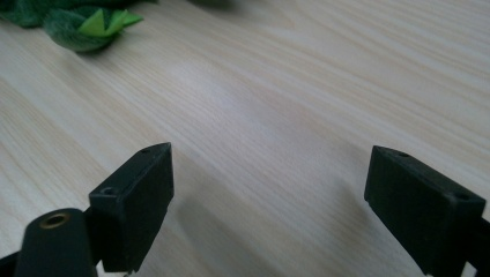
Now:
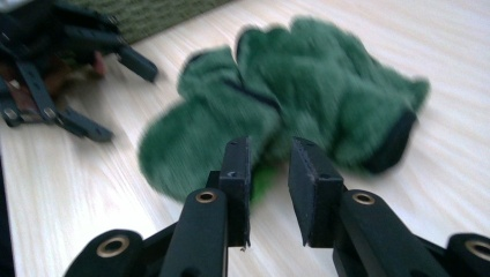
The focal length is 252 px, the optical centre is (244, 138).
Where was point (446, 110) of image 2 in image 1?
out of view
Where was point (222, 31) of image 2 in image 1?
out of view
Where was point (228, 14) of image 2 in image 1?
out of view
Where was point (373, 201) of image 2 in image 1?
on the gripper
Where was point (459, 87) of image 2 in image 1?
out of view
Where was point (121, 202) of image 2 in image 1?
out of view
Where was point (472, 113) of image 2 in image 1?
out of view
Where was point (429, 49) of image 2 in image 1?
out of view
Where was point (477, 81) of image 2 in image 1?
out of view
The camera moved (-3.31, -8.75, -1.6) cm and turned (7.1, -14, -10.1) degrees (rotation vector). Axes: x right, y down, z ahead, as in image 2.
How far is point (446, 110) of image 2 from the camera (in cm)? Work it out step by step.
Match in image 1: out of view, so can't triangulate
Depth by eye ≈ 20.7 cm
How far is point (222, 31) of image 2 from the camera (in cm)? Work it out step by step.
Match in image 1: out of view, so can't triangulate
Depth by eye ≈ 31.6 cm
